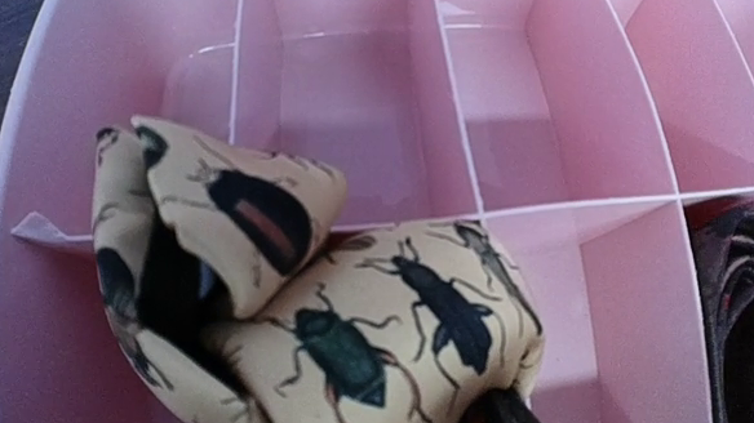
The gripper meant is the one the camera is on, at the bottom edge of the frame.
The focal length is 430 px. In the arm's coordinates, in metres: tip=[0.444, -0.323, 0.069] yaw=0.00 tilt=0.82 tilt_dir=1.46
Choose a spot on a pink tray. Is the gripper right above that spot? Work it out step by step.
Pink tray: at (550, 61)
Spot straight below the gripper: (398, 411)
Error right in the image: about 0.068 m
Error up in the image: about 0.128 m
Image right, in the arm's axes = (cos(yaw), sin(yaw)) = (cos(0.00), sin(0.00)) = (1.000, 0.000)
Image up, in the arm's axes = (-sin(yaw), cos(yaw)) = (0.000, 1.000)
Move = error right * image right + error up * image up = 0.068 * (1.000, 0.000) + 0.128 * (0.000, 1.000) = (0.068, 0.128) m
Target = tip + move = (0.444, -0.323) + (0.068, 0.128) = (0.512, -0.195) m
Length of the move = sqrt(0.068^2 + 0.128^2) = 0.145 m
Lined up (within 0.02 m)? 0.145 >= 0.02, so no
